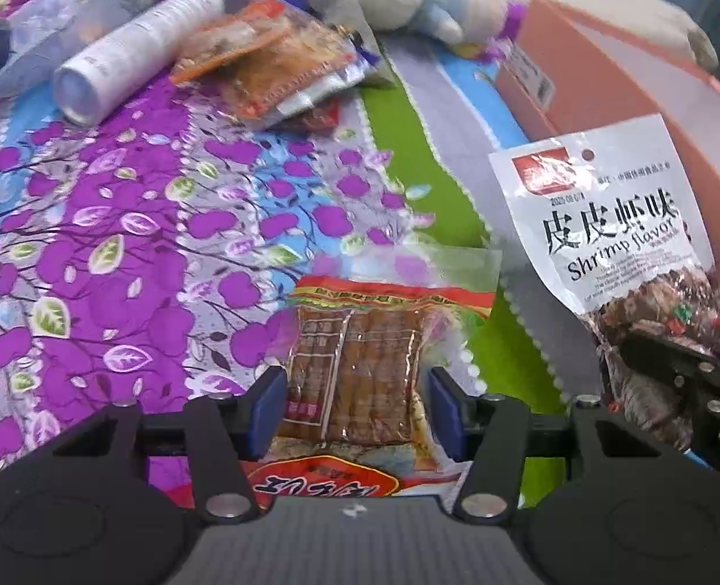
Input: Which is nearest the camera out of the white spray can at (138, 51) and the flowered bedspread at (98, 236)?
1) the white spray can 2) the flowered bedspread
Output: 2)
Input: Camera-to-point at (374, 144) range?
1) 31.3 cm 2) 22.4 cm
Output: 1)
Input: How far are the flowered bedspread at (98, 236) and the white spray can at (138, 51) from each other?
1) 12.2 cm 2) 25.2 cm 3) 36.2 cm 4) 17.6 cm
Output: 4)
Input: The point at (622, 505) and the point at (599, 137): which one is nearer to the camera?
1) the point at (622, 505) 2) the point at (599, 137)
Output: 1)
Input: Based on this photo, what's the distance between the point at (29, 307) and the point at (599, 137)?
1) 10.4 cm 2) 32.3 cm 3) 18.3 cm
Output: 2)
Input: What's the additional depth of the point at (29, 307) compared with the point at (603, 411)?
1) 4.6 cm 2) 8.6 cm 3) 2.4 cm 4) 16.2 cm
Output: 2)
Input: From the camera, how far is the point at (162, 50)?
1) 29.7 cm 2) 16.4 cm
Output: 1)
